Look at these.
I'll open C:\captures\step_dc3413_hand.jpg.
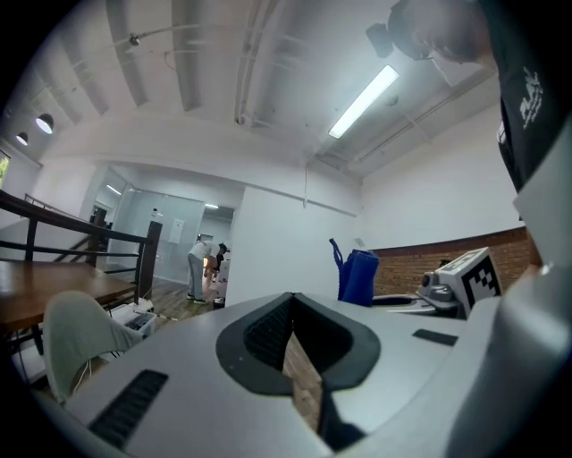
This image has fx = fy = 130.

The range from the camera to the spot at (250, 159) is 211 centimetres.
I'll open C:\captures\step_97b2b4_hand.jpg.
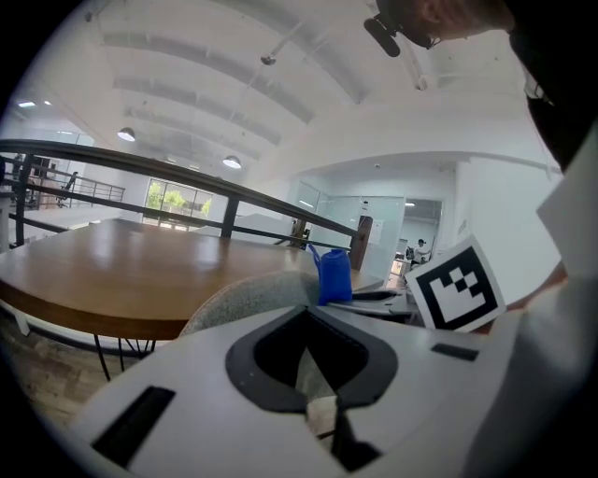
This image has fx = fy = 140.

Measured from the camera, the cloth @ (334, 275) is 19 centimetres away.
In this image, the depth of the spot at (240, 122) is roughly 325 centimetres.
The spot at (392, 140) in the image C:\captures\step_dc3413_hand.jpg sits 182 centimetres from the camera.
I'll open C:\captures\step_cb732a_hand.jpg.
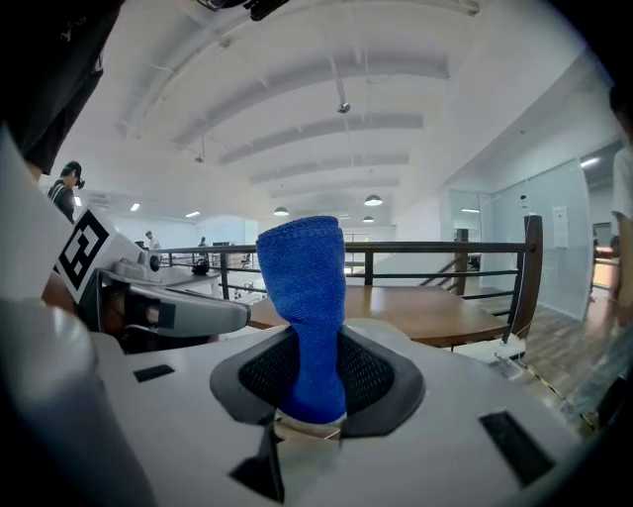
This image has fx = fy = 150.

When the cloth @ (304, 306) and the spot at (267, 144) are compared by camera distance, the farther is the spot at (267, 144).
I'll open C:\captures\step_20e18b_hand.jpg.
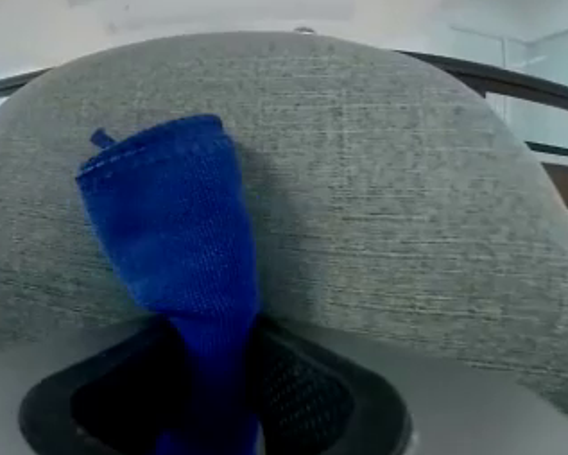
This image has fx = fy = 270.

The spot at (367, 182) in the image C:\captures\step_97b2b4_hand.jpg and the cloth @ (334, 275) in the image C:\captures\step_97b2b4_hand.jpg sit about 438 centimetres from each other.
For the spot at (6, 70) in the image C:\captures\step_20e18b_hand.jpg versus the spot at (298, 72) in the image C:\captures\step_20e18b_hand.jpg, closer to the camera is the spot at (298, 72) in the image C:\captures\step_20e18b_hand.jpg.
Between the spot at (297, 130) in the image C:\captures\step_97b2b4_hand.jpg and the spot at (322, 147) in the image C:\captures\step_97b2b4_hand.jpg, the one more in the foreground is the spot at (322, 147) in the image C:\captures\step_97b2b4_hand.jpg.
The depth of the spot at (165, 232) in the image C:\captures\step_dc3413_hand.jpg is 299 centimetres.
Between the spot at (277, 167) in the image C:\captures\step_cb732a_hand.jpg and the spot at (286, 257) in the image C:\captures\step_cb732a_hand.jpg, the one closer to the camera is the spot at (286, 257) in the image C:\captures\step_cb732a_hand.jpg.
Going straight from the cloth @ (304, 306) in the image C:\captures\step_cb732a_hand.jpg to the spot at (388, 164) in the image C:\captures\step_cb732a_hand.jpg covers 517 centimetres.
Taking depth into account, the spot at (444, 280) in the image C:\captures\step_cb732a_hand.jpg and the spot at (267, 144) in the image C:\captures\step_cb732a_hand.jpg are 489 centimetres apart.
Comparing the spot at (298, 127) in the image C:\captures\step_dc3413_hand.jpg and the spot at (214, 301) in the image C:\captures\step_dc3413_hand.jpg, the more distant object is the spot at (298, 127) in the image C:\captures\step_dc3413_hand.jpg.
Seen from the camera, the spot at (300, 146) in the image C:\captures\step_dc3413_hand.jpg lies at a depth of 255 centimetres.
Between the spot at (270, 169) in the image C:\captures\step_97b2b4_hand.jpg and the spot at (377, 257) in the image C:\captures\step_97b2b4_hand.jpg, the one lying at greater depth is the spot at (270, 169) in the image C:\captures\step_97b2b4_hand.jpg.
